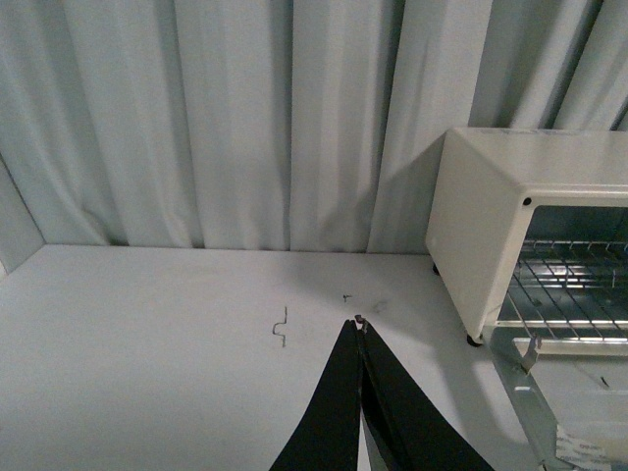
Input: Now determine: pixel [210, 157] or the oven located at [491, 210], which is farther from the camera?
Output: Pixel [210, 157] is further.
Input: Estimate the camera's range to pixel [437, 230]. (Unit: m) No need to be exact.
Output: Depth: 0.51 meters.
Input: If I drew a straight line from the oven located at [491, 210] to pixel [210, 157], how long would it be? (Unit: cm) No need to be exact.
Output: Straight line: 34 centimeters.
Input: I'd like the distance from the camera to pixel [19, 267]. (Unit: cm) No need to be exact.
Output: Close to 54 centimeters.
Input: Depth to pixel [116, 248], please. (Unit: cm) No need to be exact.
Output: Somewhere near 59 centimeters.
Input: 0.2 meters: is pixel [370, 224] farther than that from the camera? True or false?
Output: true
